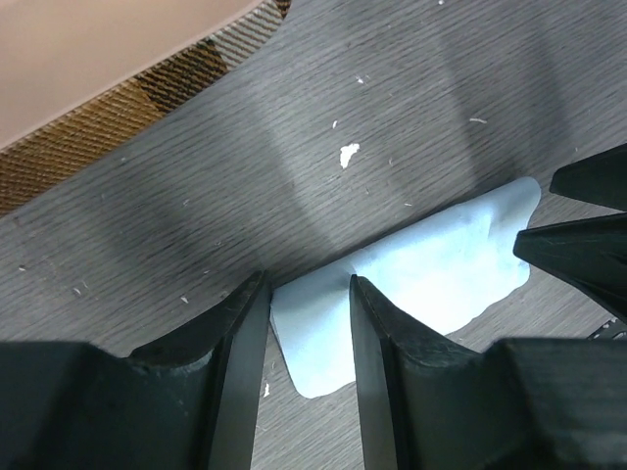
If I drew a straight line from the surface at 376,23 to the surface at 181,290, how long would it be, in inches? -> Roughly 4.8 in.
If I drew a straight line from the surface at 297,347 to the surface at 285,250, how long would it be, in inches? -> Roughly 1.8 in.
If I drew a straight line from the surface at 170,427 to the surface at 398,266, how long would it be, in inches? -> Roughly 5.0 in.
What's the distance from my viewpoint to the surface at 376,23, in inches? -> It's 5.5 in away.
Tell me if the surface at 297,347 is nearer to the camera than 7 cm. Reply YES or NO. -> NO
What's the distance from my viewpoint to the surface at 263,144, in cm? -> The depth is 13.6 cm.
